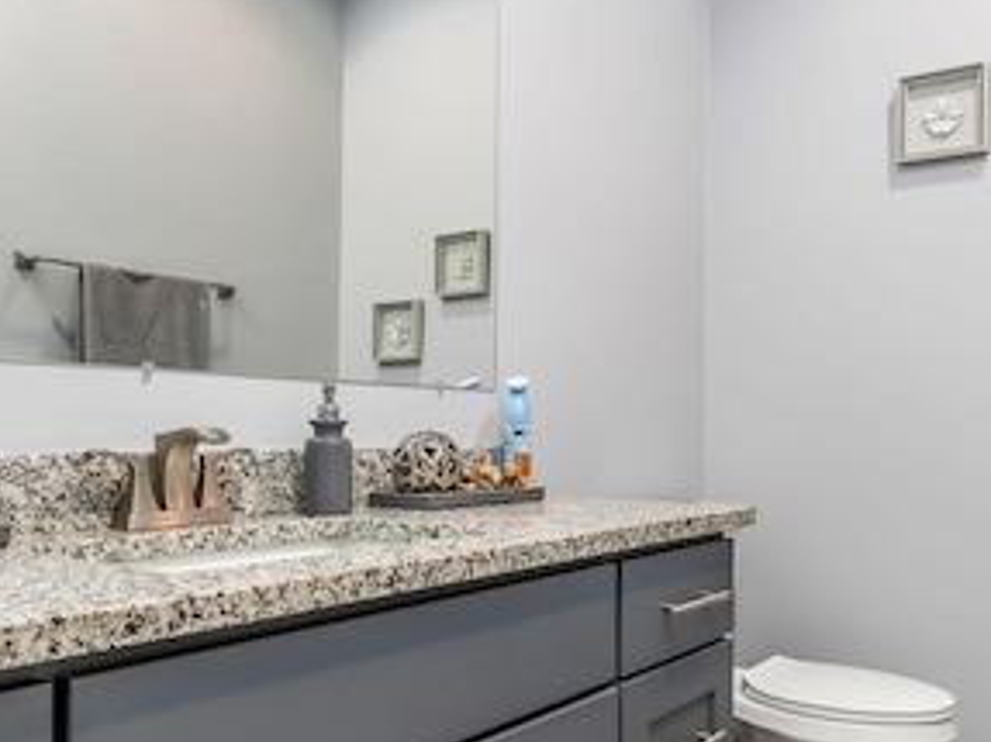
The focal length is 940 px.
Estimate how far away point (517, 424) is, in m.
1.84
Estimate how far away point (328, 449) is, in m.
1.49
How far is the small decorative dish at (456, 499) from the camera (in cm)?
160.4
